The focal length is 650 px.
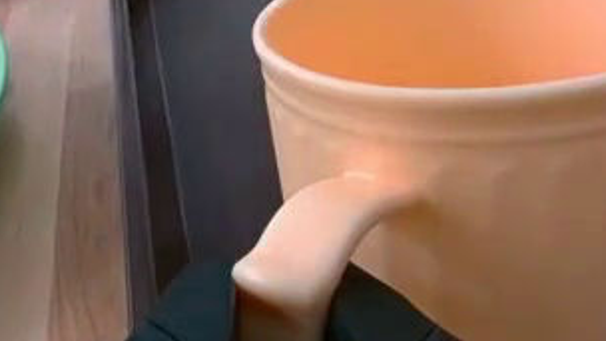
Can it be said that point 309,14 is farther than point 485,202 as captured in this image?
Yes

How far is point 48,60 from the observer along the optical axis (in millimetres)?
362

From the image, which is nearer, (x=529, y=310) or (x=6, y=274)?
(x=529, y=310)

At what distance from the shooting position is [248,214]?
26.5 cm

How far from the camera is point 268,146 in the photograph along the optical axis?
29.5 cm

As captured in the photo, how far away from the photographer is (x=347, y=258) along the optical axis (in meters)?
0.10

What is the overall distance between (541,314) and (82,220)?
20.5 centimetres

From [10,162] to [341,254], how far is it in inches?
9.94

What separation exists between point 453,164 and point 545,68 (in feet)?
0.25

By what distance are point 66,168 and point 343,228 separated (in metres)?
0.23

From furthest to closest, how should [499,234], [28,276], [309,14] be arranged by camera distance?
[28,276] > [309,14] > [499,234]

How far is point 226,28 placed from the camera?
373 mm

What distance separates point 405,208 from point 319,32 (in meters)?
0.07

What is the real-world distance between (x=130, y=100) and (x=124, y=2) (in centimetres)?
9.7

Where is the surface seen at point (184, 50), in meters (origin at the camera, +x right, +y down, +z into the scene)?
(-0.067, -0.068, 0.359)

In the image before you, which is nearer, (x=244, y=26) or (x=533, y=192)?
(x=533, y=192)

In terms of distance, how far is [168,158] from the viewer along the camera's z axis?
0.29 metres

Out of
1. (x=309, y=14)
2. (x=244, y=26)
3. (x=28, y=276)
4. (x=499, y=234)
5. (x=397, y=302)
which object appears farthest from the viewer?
(x=244, y=26)

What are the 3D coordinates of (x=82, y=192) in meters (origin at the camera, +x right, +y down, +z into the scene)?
(-0.099, 0.010, 0.281)

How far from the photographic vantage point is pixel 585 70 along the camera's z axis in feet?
0.51

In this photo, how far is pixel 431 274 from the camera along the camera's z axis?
11.1 cm

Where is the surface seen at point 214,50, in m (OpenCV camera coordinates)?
(-0.050, -0.067, 0.357)

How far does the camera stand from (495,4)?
165mm
